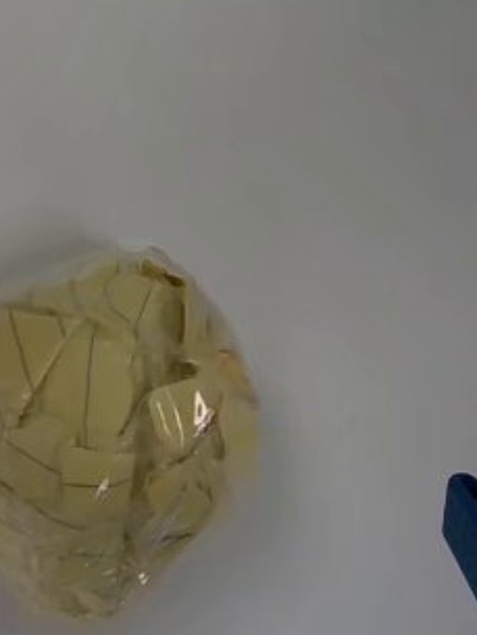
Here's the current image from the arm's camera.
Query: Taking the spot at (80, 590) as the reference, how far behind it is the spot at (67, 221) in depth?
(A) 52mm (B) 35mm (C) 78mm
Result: A
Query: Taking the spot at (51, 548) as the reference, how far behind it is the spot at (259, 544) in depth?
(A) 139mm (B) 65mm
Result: B
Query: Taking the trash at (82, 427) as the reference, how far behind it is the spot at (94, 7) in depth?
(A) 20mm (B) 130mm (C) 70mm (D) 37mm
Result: C
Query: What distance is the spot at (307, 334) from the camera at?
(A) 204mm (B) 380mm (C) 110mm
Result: A
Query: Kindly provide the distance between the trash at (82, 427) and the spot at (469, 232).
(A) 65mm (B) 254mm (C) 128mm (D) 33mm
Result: C
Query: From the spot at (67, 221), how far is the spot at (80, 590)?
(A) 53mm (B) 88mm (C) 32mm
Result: B
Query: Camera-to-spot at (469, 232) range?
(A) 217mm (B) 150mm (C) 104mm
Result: A
